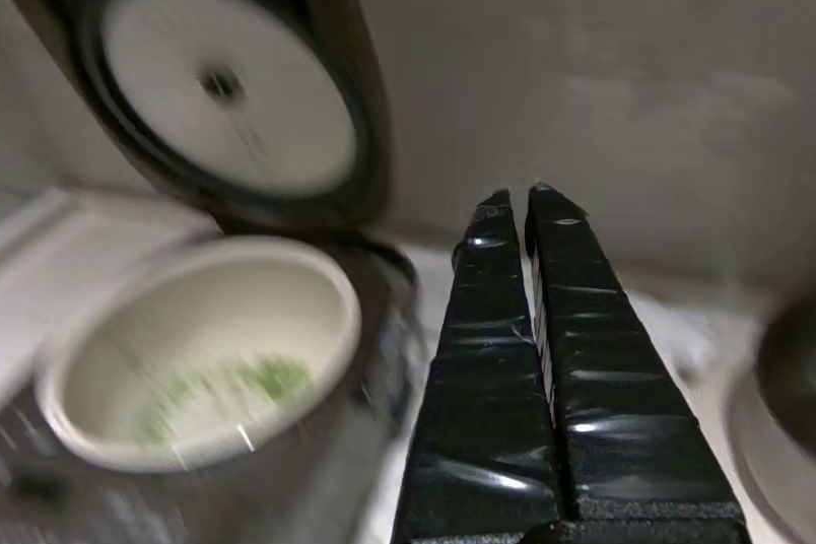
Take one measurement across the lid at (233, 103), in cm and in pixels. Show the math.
Actual size ≈ 23.6 cm
Endpoints: (77, 32), (371, 167)
Apparent size = √((371 − 77)² + (167 − 32)²) = 324 px
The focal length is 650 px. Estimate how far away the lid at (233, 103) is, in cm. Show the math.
Depth = focal length × actual size ÷ apparent size = 650 × 23.6 ÷ 324 = 47.3 cm
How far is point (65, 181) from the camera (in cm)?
93.6
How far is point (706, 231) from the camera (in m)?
0.67
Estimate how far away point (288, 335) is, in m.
0.61
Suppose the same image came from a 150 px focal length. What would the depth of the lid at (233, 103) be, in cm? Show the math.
Depth = focal length × actual size ÷ apparent size = 150 × 23.6 ÷ 324 = 10.9 cm
